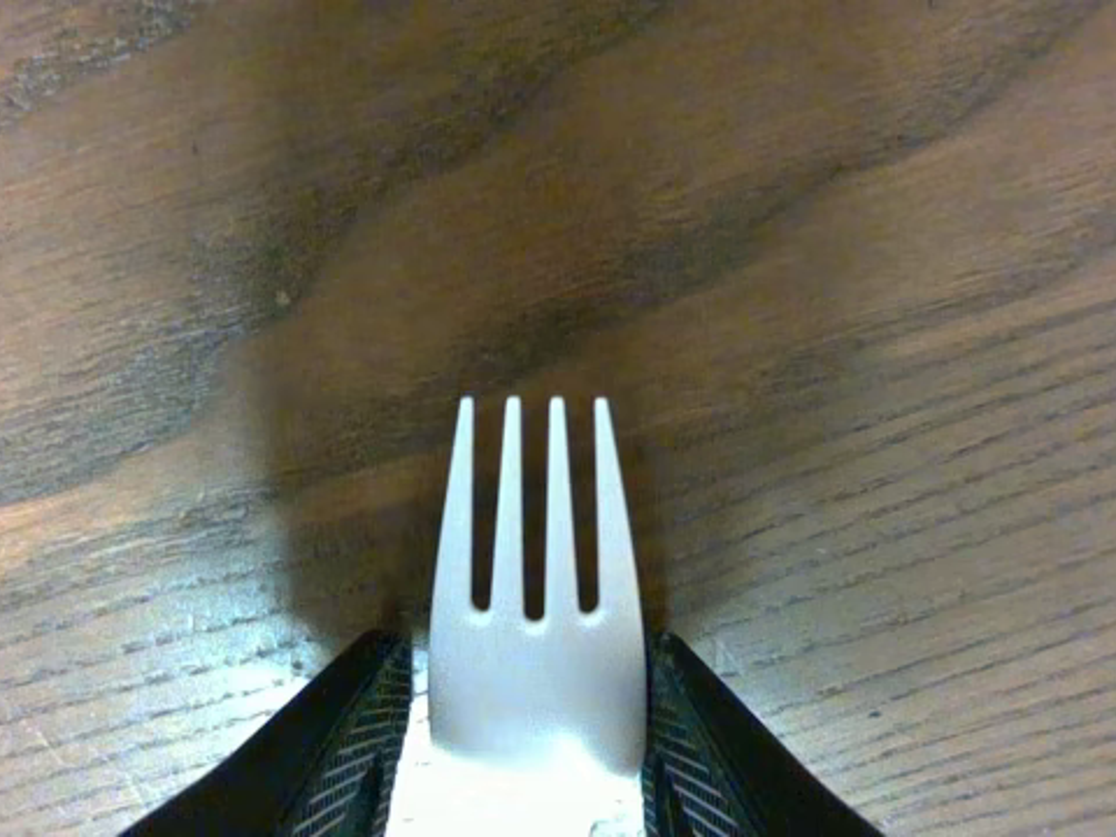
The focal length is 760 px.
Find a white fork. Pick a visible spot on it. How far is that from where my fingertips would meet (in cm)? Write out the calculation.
Where the fingertips would meet: pixel (516, 692), depth ~ 9.5 cm
White fork: pixel (538, 696), depth ~ 9.0 cm
Ahead = object depth - fingertip depth = 9.0 - 9.5 = -0.5 cm
Right of the fingertips ~ 0.3 cm
Down from the fingertips ~ -0.1 cm
Straight-line distance = sqrt(ahead**2 + right**2 + down**2) = sqrt((-0.5)**2 + 0.3**2 + (-0.1)**2) = 0.6 cm
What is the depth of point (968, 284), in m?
0.084
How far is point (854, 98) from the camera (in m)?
0.079
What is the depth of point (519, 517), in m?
0.090
